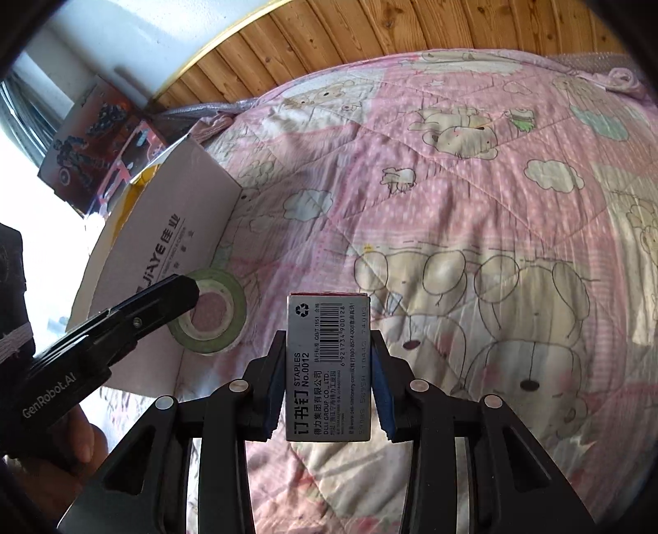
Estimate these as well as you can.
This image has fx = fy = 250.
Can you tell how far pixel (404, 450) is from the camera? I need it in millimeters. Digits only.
125
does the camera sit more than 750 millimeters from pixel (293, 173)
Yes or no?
no
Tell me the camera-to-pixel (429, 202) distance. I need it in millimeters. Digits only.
199
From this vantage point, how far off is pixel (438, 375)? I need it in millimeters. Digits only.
140
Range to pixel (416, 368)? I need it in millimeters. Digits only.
148
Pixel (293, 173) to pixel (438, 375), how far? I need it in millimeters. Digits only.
275
